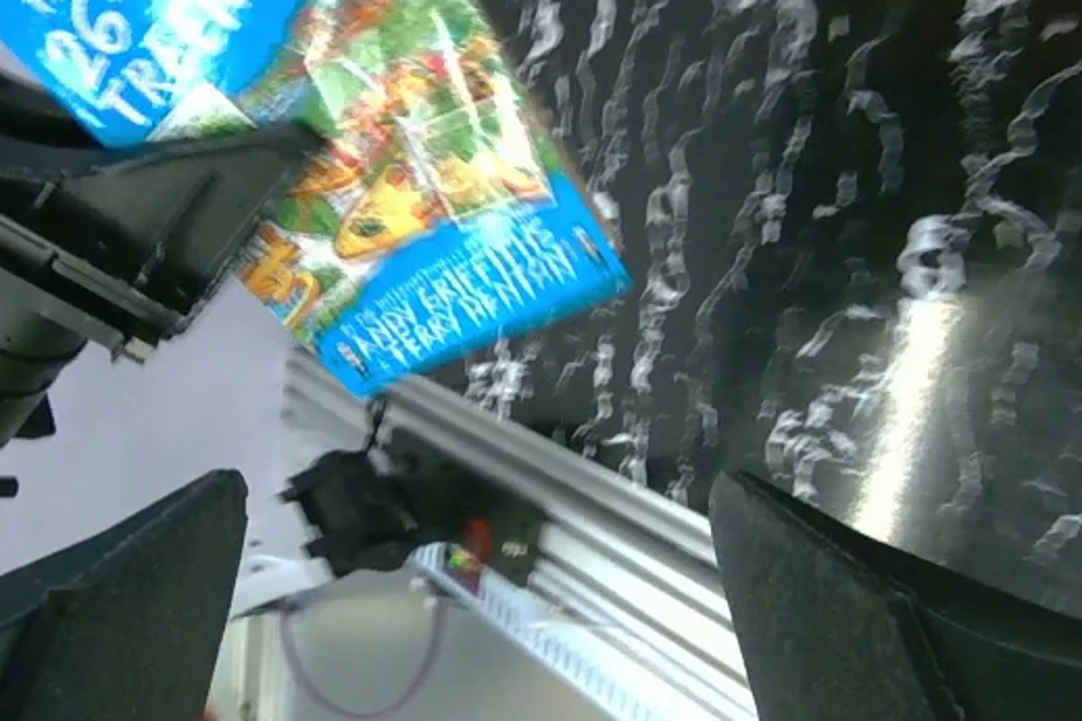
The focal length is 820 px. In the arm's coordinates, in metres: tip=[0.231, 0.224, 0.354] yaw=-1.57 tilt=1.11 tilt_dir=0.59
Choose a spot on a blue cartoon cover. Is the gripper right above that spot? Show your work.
Blue cartoon cover: at (182, 5)
Where the gripper would land: (1033, 406)
Gap right in the picture ≈ -0.132 m
Gap up in the picture ≈ 0.132 m
Picture right, in the arm's axes = (cos(yaw), sin(yaw)) = (cos(-1.57), sin(-1.57)) = (0.001, -1.000)
Picture up, in the arm's axes = (-sin(yaw), cos(yaw)) = (1.000, 0.001)
Move = gap right · picture right + gap up · picture up = -0.132 · (0.001, -1.000) + 0.132 · (1.000, 0.001) = (0.132, 0.132) m
Goal = tip + move = (0.231, 0.224) + (0.132, 0.132) = (0.363, 0.356) m
Distance to move = √(0.132² + 0.132²) = 0.187 m
Lined up (within 0.02 m)? 0.187 ≥ 0.02, so no
